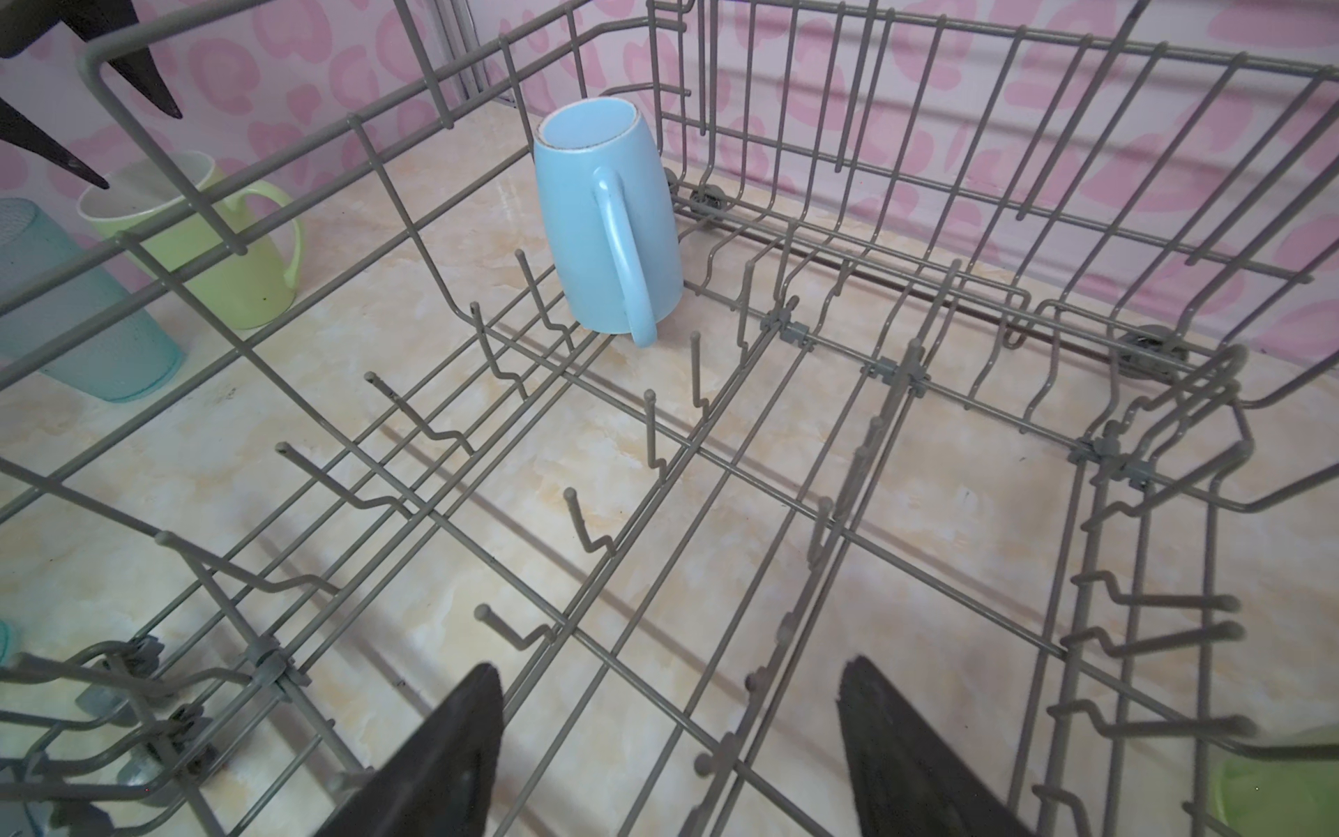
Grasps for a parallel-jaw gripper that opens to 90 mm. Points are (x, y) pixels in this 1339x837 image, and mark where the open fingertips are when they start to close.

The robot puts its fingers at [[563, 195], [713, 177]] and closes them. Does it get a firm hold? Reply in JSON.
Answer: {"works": false, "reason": "finger_hits_object"}

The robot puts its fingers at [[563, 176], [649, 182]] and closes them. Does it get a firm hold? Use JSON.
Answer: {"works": false, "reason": "too_narrow"}

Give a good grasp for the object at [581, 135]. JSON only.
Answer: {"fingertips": [[536, 225], [672, 161]]}

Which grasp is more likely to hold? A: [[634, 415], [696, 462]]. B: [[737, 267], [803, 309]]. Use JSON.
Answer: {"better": "B", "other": "slips"}

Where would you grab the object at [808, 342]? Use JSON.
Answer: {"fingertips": [[721, 285], [807, 314]]}

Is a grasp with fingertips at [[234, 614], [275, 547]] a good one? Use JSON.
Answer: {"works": true}

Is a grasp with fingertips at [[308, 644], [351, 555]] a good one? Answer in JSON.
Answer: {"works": false, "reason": "blocked"}

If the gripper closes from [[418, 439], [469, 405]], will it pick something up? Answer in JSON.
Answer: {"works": false, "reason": "misses"}

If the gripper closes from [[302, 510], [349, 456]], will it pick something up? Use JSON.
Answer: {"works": true}

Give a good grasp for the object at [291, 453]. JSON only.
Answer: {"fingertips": [[302, 492], [354, 462]]}

